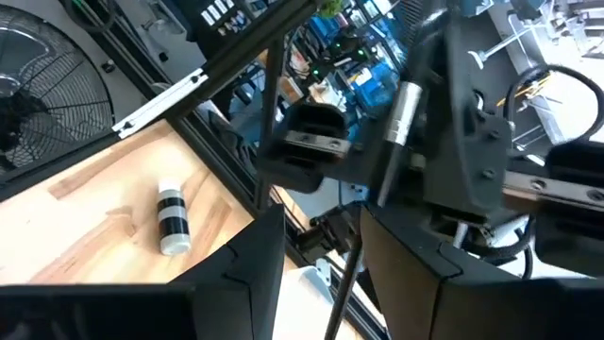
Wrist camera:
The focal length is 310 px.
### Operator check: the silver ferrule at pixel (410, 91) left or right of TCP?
Right.

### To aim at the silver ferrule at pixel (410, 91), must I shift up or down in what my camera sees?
Up.

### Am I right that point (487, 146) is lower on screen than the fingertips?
No.

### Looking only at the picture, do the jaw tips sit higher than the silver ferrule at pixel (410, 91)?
No.

